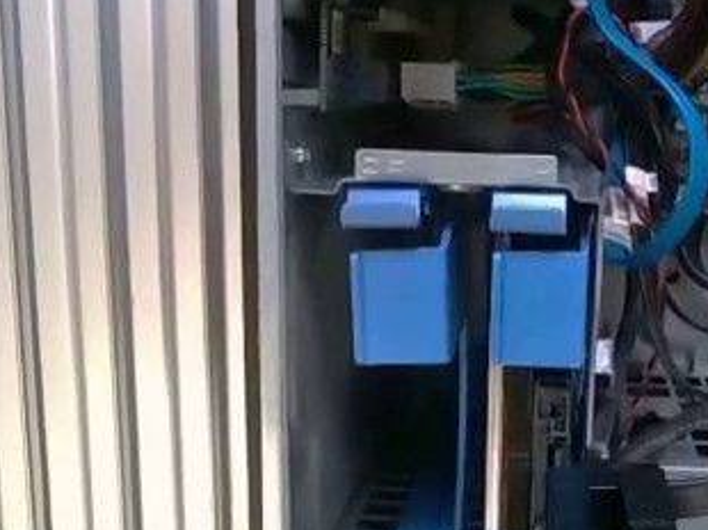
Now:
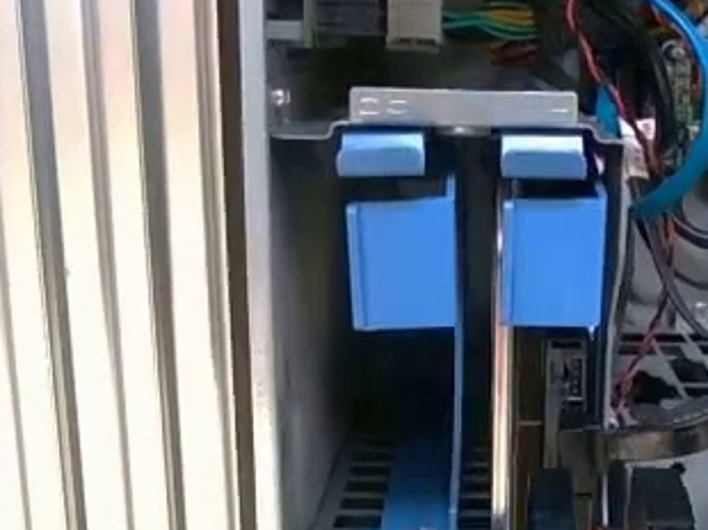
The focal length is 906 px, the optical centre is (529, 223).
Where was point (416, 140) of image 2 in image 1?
[413, 196]
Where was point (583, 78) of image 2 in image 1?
[588, 136]
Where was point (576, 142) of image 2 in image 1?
[559, 201]
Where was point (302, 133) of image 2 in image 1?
[314, 188]
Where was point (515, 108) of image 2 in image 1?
[503, 169]
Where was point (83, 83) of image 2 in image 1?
[152, 130]
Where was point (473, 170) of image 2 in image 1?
[474, 222]
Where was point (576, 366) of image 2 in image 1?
[561, 404]
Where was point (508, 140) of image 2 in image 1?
[497, 197]
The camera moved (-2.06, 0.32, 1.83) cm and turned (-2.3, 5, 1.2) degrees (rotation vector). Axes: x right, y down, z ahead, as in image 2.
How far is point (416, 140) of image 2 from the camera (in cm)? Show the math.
In image 1: (413, 196)
Lens distortion: small
Corrected for the turn = (413, 196) rotated by (2.3, -5, -1.2) degrees = (330, 162)
Disparity in x = 330 - 416 = -86 px
Pixels from centre = 330 - 529 = -199 px
Depth = (focal length * move right - pixels from centre * move ahead) / disparity = (906 * (-2.06) - (-199) * 1.83) / (-86) = (-1866.36 - (-364.17)) / (-86) = -1502.19 / (-86) = 17.5 cm
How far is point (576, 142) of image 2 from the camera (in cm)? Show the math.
In image 1: (559, 201)
Lens distortion: small
Corrected for the turn = (559, 201) rotated by (2.3, -5, -1.2) degrees = (479, 165)
Disparity in x = 479 - 576 = -97 px
Pixels from centre = 479 - 529 = -50 px
Depth = (focal length * move right - pixels from centre * move ahead) / disparity = (906 * (-2.06) - (-50) * 1.83) / (-97) = (-1866.36 - (-91.5)) / (-97) = -1774.86 / (-97) = 18.3 cm
